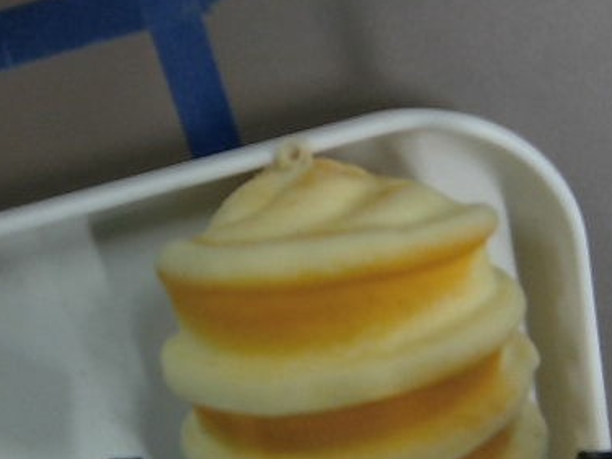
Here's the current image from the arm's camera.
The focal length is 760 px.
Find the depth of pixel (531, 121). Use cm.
Looks like 14.9 centimetres.
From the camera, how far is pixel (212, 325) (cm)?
Somewhere near 12.0 centimetres.
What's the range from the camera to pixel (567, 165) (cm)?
The depth is 15.3 centimetres.
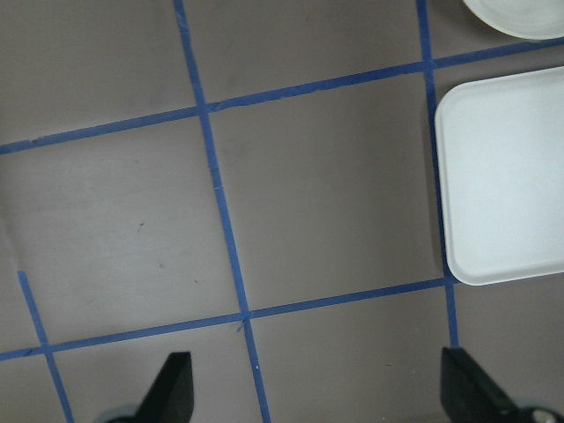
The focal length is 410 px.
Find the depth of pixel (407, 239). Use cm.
Looks like 46.2 centimetres.
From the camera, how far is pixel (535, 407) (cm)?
Somewhere near 50.8 centimetres.
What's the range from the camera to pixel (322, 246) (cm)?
The depth is 46.4 centimetres.
